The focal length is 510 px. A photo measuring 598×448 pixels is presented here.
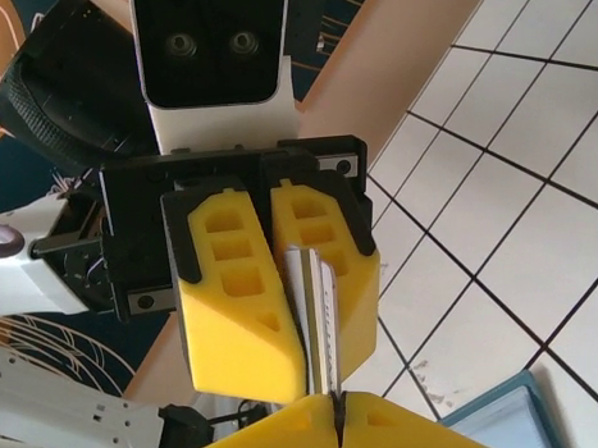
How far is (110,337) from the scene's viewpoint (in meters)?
0.829

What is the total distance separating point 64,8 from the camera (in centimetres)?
21.5

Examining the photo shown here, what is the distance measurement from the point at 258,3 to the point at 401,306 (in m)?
0.397

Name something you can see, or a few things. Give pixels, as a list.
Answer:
- clear plastic tray (523, 432)

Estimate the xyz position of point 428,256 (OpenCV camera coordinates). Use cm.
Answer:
(12.9, 3.3, 49.7)

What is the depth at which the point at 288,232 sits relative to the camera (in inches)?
5.77

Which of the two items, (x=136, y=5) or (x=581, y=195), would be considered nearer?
(x=136, y=5)

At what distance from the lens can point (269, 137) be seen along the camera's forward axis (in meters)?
0.186

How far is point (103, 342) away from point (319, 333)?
80.3 centimetres

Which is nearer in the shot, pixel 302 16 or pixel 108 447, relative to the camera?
pixel 302 16

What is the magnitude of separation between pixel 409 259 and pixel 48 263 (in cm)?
34.9

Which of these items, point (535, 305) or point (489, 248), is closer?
point (535, 305)

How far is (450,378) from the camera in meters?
0.400

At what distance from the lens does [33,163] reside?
27.66 inches

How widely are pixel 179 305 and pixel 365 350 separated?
0.052m

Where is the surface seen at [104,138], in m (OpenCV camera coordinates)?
(-0.086, -0.038, 0.232)

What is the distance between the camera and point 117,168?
16.6cm

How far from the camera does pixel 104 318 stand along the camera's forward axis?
0.814 m
